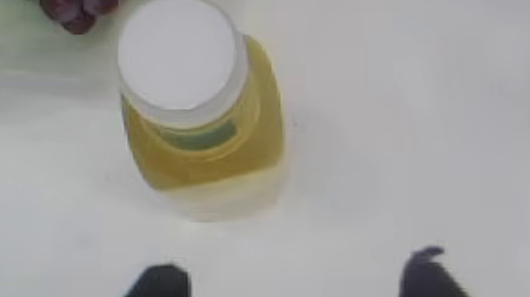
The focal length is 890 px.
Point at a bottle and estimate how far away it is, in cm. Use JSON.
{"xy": [201, 99], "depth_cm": 26.6}
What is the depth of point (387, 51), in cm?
48.1
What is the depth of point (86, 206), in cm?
46.5
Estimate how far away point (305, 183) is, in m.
0.47
